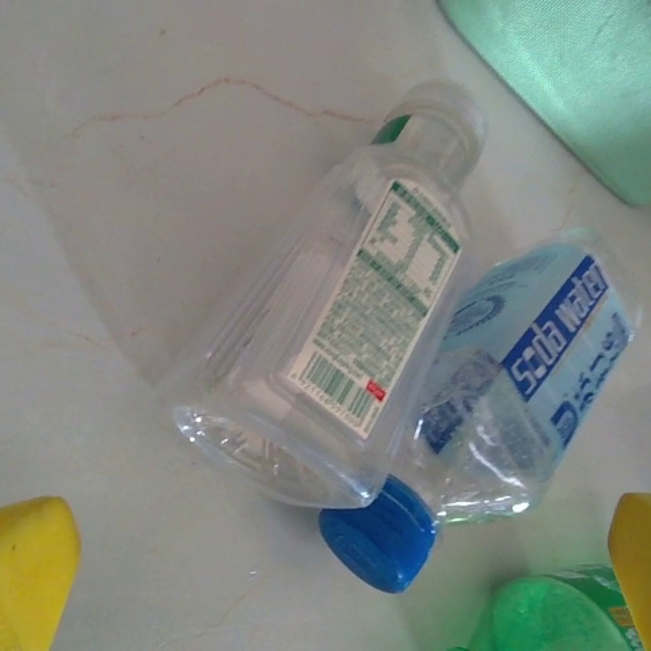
To make the centring error on the green bottle at [563, 610] worse, should the camera be rotated right or left?
[A] right
[B] left
B
If a right-to-left scan line sweeps across the photo, does it pass the gripper after or before the green bottle at [563, 610]?
[A] after
[B] before
A
